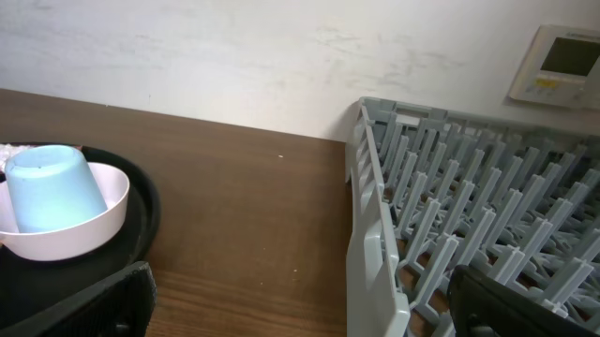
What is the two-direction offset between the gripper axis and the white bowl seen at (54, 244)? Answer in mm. left 211 millimetres, down 98 millimetres
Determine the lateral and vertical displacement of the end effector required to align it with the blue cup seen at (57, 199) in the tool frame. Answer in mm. left 207 millimetres, down 62 millimetres
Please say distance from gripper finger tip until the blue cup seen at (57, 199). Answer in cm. 26.3 centimetres
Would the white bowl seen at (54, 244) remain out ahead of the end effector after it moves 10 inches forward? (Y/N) N
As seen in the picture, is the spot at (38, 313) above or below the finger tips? below
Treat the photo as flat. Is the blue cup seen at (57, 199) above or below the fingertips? above
